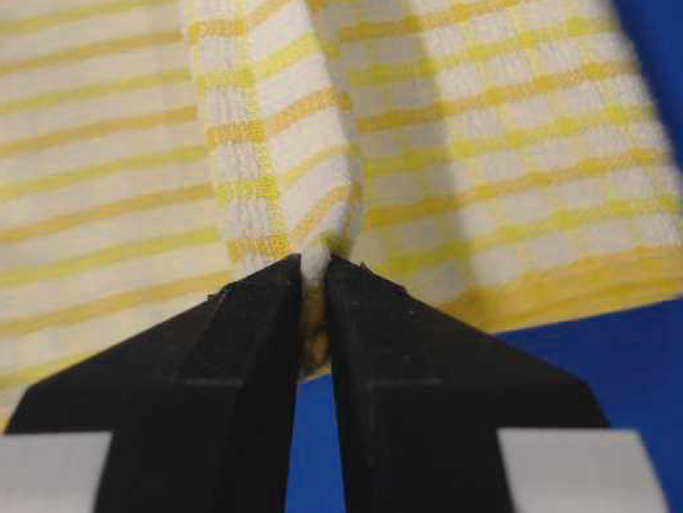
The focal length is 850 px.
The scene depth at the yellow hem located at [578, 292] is 0.208 m.
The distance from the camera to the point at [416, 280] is 0.207 m.
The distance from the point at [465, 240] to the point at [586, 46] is 0.065 m.
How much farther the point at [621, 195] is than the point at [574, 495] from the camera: 0.139 m.
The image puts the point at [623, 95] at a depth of 0.221 m.
